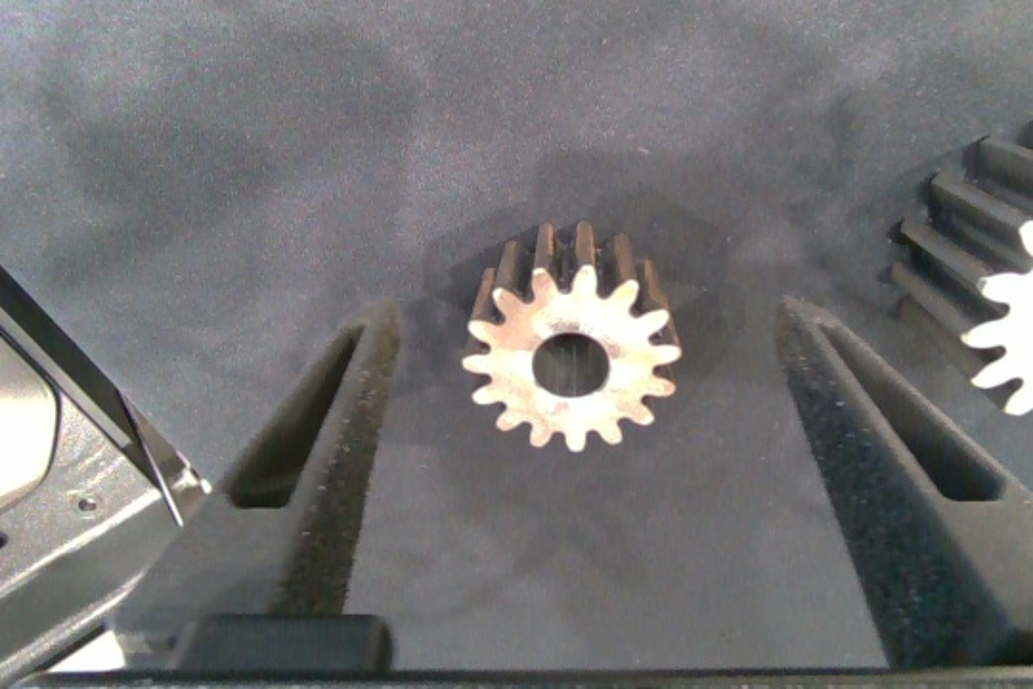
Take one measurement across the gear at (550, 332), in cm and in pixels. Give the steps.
Actual span ≈ 3.8 cm
Edge pixels: (471, 320), (679, 352)
Span in pixels = √((679 − 471)² + (352 − 320)²) = 210 px
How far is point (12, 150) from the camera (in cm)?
12.9
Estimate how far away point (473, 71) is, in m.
0.116
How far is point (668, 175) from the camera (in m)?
0.124
